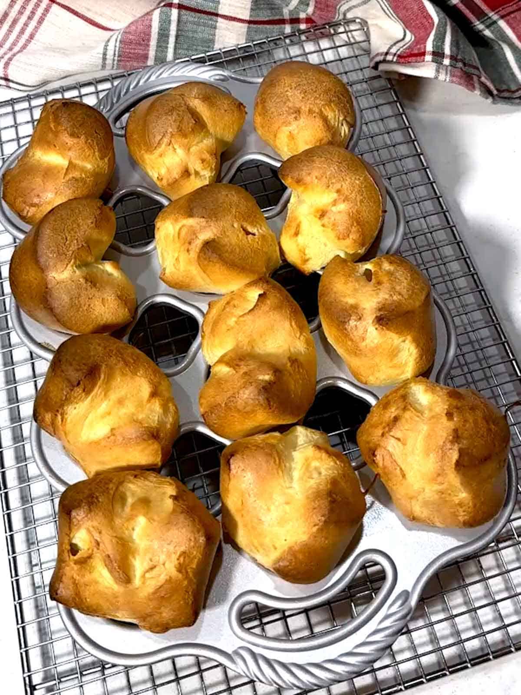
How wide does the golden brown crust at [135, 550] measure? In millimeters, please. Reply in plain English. The golden brown crust at [135, 550] has a width of 80mm.
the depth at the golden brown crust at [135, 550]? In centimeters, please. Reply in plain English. The z-distance from the camera to the golden brown crust at [135, 550] is 62.1cm.
